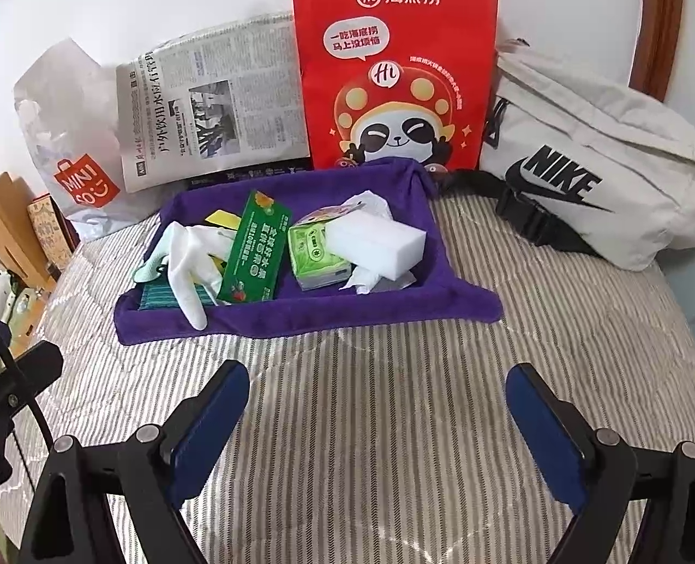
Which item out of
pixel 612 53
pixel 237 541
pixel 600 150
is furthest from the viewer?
pixel 612 53

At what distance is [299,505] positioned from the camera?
0.682 feet

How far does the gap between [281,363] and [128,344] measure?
0.190 m

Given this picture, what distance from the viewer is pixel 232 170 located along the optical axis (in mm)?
461

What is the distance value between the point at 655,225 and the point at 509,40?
11.88 inches

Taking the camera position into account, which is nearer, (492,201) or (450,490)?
(450,490)

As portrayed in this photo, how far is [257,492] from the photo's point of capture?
0.708 feet

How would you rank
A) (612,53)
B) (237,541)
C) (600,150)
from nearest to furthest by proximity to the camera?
(237,541), (600,150), (612,53)

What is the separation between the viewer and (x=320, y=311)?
0.288 metres

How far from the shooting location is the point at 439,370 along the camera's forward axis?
27.0 centimetres

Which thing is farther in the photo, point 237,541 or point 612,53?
point 612,53

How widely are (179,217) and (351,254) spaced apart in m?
0.266

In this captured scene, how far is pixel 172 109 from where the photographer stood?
369 millimetres

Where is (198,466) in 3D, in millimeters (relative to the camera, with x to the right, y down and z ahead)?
(-41, 49, 74)

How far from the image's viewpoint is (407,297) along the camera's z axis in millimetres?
281

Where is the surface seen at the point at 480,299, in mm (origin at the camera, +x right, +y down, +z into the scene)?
(119, 16, 284)

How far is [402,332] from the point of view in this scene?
296mm

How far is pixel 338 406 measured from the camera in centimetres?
26.0

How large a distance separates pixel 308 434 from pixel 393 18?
1.371ft

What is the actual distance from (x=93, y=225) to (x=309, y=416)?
1.577 ft

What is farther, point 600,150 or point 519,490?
point 600,150

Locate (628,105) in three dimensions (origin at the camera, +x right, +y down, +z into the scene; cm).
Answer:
(31.2, -20.0, 23.7)

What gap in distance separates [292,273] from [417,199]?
16.4cm
